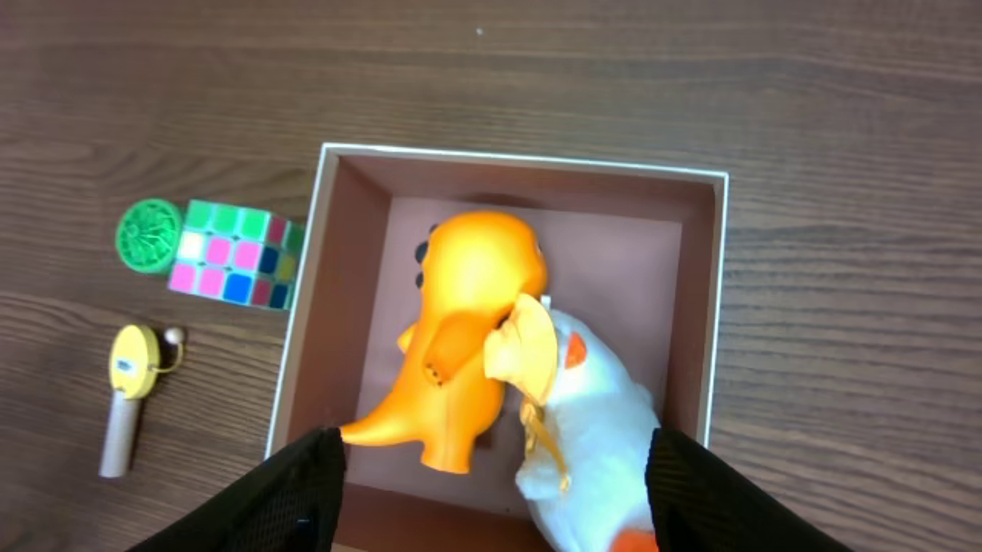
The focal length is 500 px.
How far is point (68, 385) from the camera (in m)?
0.362
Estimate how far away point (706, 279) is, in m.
0.222
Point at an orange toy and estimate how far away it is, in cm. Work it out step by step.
Position in the image: (438, 411)
Opposite edges: (410, 441), (514, 218)
Span in the image = sqrt((514 - 410)**2 + (441 - 218)**2) = 246 px
Real span ~ 12.7 cm
Distance from the camera = focal length * real span / span in the image = 500 * 12.7 / 246 = 25.8 cm
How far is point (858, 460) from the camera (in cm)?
26.6
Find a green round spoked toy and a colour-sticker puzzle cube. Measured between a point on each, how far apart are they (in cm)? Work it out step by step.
Green round spoked toy: at (148, 230), depth ~ 34.1 cm
Colour-sticker puzzle cube: at (240, 247), depth ~ 28.8 cm
Offset across the image ~ 9.2 cm
Depth offset = 34.1 - 28.8 = 5.3 cm
Total distance = sqrt(offset across the image**2 + depth offset**2) = sqrt(9.2**2 + 5.3**2) = 10.6 cm
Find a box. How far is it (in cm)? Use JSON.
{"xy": [629, 220], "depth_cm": 30.4}
